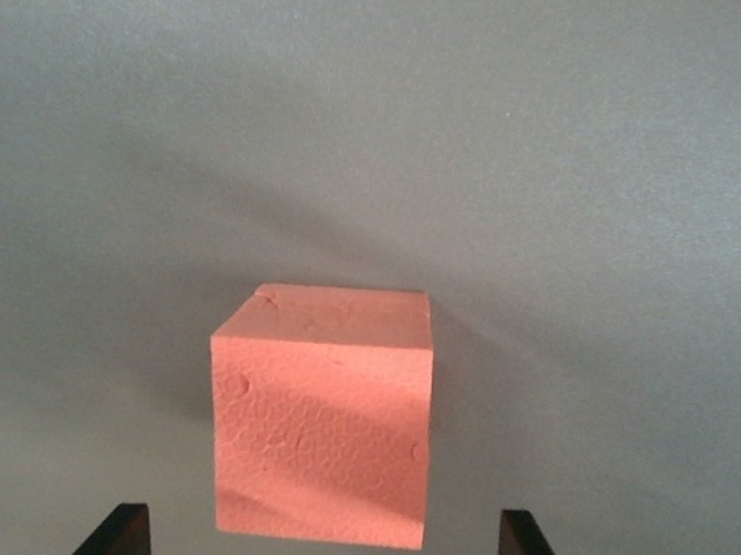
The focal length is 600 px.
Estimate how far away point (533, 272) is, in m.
0.202
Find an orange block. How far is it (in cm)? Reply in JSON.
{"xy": [323, 416], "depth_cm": 15.4}
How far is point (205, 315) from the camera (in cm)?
21.6
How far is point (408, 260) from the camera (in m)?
0.204
